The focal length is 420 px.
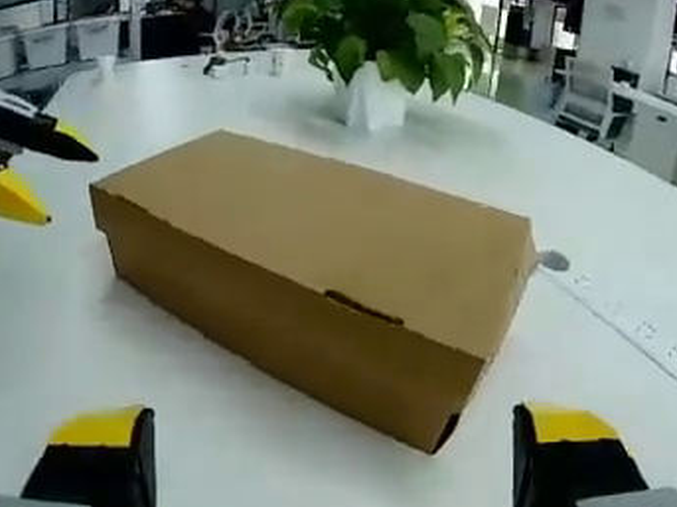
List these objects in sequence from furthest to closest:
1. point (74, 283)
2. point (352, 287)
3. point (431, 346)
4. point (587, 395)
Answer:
point (74, 283), point (587, 395), point (352, 287), point (431, 346)

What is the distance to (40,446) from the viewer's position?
184mm

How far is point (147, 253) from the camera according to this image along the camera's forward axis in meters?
0.273

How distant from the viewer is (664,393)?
0.245m

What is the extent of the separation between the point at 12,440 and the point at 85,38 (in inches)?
92.58

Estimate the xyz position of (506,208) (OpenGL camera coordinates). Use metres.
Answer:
(0.213, 0.056, -0.496)

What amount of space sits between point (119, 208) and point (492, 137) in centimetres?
71.2

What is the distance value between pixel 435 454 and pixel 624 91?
3.252 meters

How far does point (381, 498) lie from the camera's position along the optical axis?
7.64 inches

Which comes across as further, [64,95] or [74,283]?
[64,95]

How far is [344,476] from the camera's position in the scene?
20.5cm

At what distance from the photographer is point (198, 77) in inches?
43.53

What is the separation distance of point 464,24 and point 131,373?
685 millimetres

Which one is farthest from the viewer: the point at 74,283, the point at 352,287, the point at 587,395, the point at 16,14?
the point at 16,14

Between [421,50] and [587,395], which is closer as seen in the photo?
[587,395]

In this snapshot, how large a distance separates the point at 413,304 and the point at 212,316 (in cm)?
13.9

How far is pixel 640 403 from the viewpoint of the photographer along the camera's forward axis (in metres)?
0.241

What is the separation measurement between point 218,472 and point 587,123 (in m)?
3.330

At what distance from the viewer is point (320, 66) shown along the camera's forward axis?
0.705 m

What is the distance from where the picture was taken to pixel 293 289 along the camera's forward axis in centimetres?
20.5

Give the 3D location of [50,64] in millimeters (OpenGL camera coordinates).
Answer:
(-1614, 1036, -1735)

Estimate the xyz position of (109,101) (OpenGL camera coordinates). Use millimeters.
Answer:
(-564, 368, -863)

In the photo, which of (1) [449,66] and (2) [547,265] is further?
(1) [449,66]
